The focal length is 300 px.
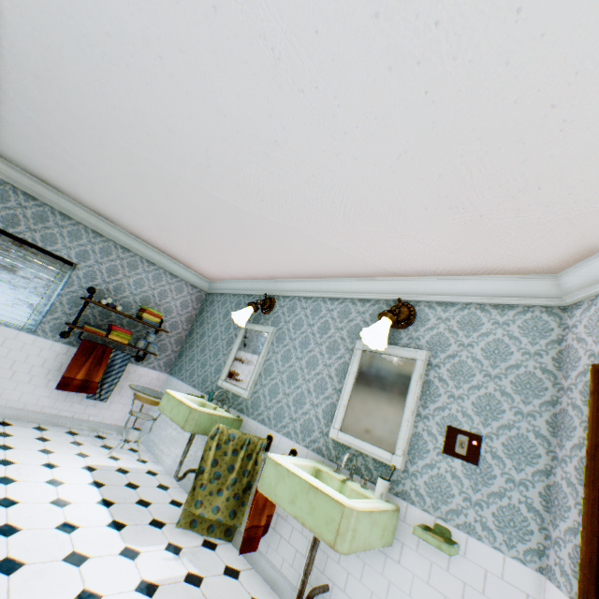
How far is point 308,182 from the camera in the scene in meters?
2.37

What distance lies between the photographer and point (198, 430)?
11.3 feet

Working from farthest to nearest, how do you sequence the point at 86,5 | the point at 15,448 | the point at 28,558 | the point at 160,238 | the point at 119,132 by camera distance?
1. the point at 160,238
2. the point at 15,448
3. the point at 119,132
4. the point at 28,558
5. the point at 86,5

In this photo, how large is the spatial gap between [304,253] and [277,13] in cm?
231

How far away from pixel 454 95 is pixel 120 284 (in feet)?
17.7

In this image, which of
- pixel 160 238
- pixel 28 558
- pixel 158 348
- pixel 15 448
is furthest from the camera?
pixel 158 348

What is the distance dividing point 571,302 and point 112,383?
5.88 m

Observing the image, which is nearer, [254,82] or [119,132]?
[254,82]

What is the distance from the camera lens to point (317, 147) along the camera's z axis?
201cm

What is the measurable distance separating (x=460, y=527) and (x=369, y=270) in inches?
92.4

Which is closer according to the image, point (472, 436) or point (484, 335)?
point (472, 436)

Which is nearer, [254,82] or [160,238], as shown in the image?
[254,82]

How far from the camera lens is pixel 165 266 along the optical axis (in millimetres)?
5637

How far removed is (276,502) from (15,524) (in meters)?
2.09

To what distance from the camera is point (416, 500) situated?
2352 mm

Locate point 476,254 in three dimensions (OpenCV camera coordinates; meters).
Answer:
(1.46, -0.37, 2.47)

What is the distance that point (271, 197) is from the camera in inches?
107

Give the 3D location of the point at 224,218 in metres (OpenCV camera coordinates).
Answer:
(-0.87, -0.93, 3.44)

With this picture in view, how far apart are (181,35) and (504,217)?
2242 millimetres

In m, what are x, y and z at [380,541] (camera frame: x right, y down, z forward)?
(0.58, 1.72, 2.13)

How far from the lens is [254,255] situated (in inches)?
164

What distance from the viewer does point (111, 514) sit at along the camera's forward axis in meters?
2.95

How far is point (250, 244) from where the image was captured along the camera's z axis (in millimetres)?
3867
